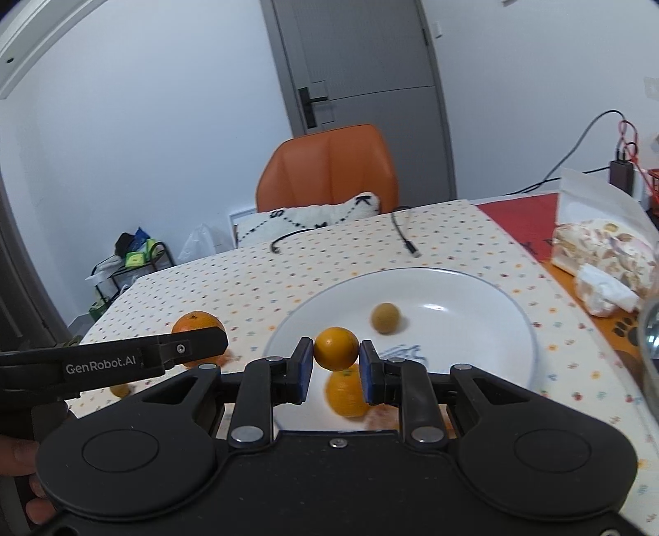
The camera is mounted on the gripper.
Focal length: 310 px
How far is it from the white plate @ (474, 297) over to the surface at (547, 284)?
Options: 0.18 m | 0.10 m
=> 0.10 m
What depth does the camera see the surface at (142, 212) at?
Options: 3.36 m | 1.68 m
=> 1.68 m
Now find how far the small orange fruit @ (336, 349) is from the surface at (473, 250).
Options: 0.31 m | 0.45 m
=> 0.31 m
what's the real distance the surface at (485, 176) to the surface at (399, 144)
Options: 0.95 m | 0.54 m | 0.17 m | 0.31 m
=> 0.54 m
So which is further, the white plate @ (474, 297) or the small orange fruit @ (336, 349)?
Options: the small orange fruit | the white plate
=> the white plate
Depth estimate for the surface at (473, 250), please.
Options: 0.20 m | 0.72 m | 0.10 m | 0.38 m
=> 0.38 m
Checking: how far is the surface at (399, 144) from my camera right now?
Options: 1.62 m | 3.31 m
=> 1.62 m
